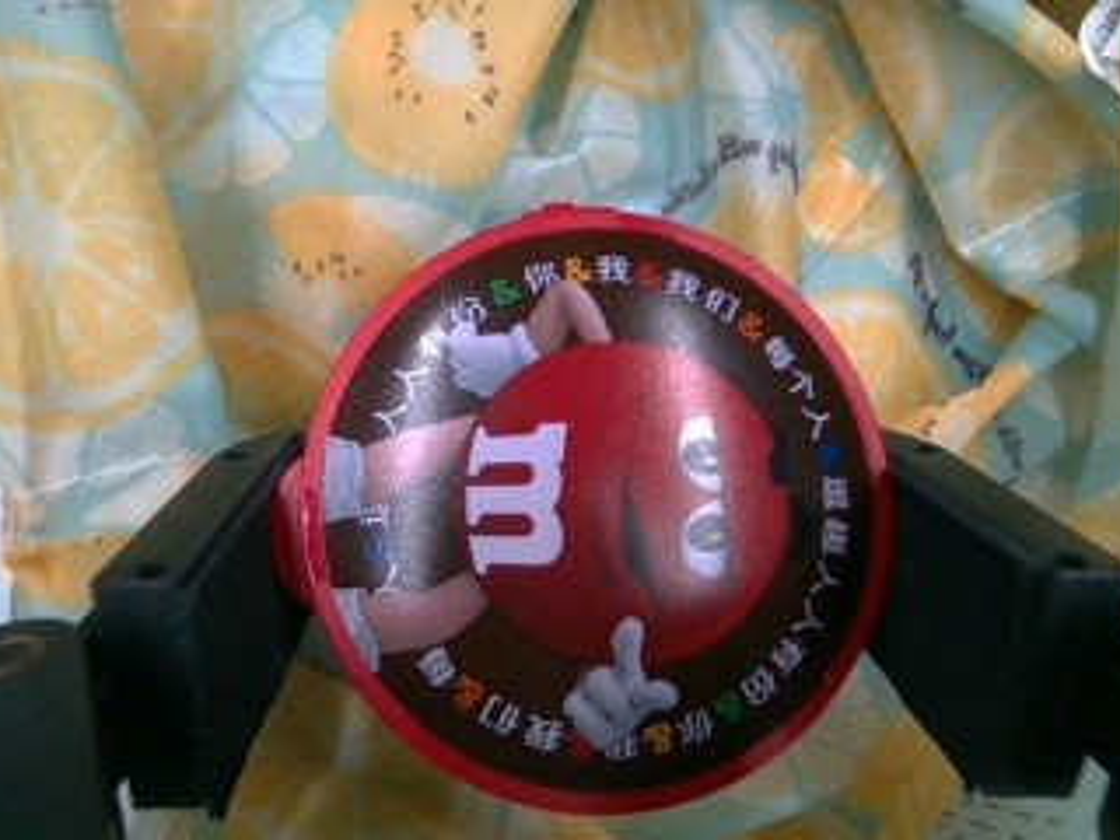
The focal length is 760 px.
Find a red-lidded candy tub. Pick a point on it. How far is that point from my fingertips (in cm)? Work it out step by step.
Where the fingertips would meet: pixel (566, 464), depth ≈ 11.2 cm
Red-lidded candy tub: pixel (589, 509), depth ≈ 8.1 cm
Ahead = object depth - fingertip depth = 8.1 - 11.2 = -3.1 cm
Right of the fingertips ≈ 0.0 cm
Down from the fingertips ≈ 0.3 cm
Distance = sqrt(ahead^2 + right^2 + down^2) = sqrt((-3.1)^2 + 0.0^2 + 0.3^2) = 3.1 cm
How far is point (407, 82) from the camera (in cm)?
13.5
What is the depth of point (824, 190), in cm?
16.0
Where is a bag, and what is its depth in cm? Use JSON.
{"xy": [883, 211], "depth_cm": 16.3}
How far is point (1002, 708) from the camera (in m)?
0.068
